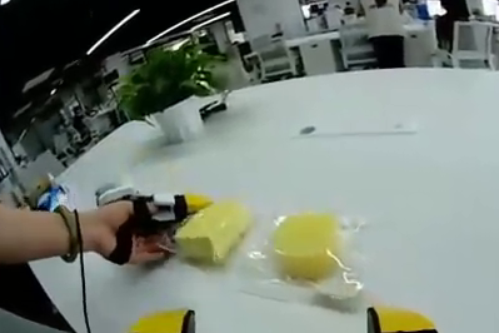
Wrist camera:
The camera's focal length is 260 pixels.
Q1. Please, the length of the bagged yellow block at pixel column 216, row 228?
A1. A ruler laid along the bagged yellow block at pixel column 216, row 228 would read about 11.3 centimeters.

